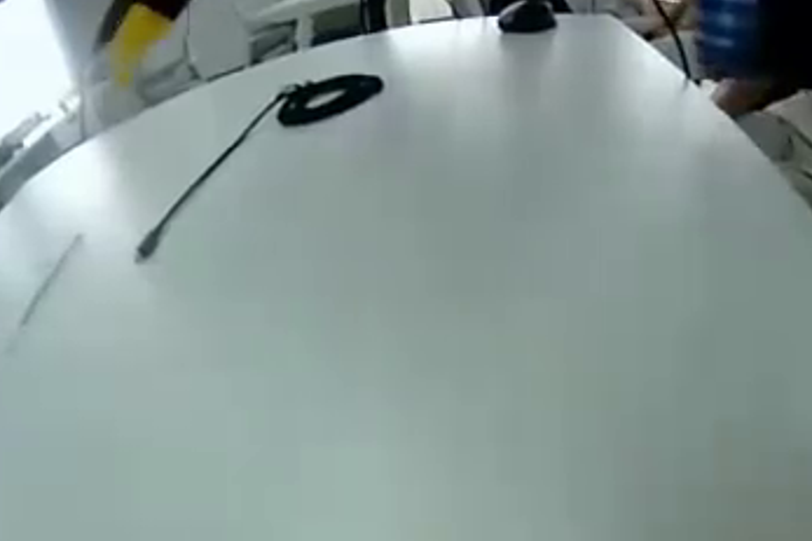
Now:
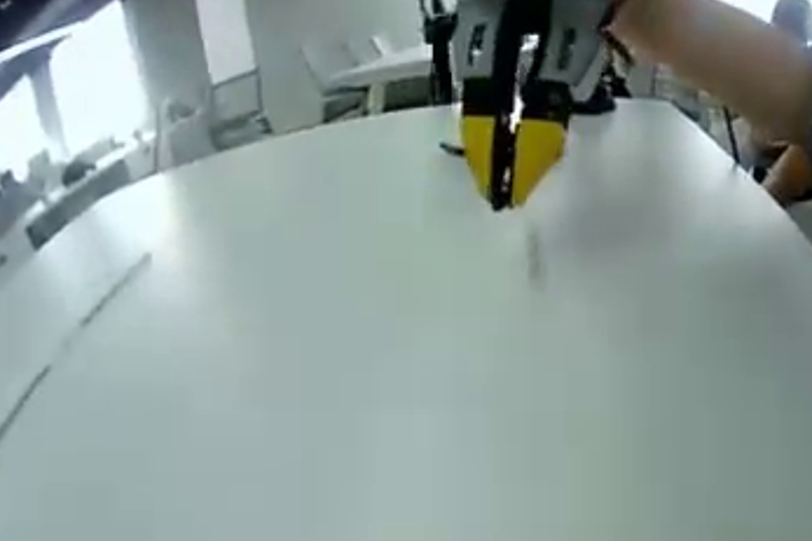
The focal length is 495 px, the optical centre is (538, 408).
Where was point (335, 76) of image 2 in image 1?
[261, 13]
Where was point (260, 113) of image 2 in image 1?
[187, 61]
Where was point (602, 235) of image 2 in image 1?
[554, 167]
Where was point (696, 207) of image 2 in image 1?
[648, 129]
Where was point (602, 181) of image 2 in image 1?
[547, 107]
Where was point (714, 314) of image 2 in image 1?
[677, 250]
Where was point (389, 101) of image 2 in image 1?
[318, 34]
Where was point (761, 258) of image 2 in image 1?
[721, 186]
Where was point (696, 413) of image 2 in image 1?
[665, 360]
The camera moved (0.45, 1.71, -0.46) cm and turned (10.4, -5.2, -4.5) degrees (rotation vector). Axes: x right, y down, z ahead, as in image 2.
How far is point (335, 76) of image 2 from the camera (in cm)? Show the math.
In image 1: (261, 13)
Lens distortion: too large to triangulate
Depth ≈ 190.9 cm
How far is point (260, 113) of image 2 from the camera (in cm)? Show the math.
In image 1: (187, 61)
Lens distortion: too large to triangulate
Depth ≈ 254.6 cm
